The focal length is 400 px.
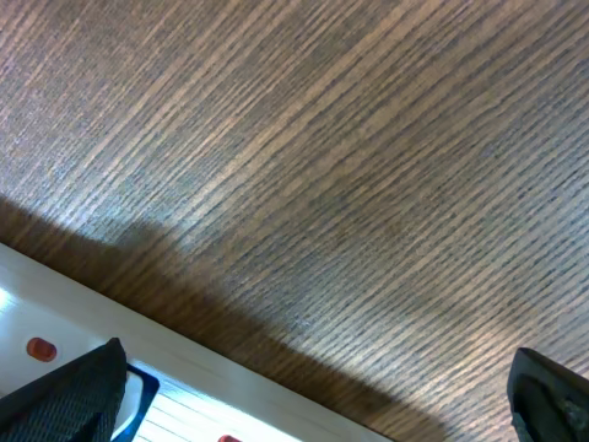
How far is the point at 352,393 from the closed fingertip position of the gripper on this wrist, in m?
0.03

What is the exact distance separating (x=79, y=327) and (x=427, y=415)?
9.6cm

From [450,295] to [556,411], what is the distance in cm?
3.4

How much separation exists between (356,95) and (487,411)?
0.09 m

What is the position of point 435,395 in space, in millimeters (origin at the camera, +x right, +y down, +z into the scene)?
(39, 49, 108)

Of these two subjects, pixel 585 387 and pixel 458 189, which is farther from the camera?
pixel 458 189

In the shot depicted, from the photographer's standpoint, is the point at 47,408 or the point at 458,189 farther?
the point at 458,189

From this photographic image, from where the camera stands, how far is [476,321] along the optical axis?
0.10m

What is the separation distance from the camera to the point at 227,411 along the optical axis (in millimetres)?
98

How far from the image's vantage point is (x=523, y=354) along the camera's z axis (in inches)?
3.40

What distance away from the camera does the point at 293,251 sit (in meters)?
0.11

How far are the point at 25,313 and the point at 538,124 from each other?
134mm

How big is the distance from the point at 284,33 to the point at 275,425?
0.312 feet

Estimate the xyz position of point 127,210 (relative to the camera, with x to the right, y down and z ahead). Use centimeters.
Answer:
(-4.6, -0.3, 11.2)

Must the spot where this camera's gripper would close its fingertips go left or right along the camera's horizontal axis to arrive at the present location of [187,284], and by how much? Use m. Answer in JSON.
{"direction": "left", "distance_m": 0.035}

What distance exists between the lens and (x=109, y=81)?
105 mm

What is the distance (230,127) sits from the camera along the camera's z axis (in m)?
0.10

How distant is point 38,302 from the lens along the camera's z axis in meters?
0.11

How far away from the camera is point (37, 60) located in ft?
0.35

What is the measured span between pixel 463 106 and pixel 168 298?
93mm

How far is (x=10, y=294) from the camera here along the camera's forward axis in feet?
0.35

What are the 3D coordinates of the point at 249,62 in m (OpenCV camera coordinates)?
(-0.011, -0.039, 0.097)

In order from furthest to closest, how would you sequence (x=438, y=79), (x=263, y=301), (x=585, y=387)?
(x=263, y=301) → (x=438, y=79) → (x=585, y=387)

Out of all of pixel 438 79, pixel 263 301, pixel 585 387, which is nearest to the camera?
pixel 585 387

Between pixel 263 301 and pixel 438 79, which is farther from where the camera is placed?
pixel 263 301

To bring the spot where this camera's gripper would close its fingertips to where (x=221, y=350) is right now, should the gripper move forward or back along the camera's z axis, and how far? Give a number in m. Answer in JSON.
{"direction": "forward", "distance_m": 0.021}

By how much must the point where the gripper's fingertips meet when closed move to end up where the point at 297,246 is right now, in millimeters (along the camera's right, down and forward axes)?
(-4, -28, 11)
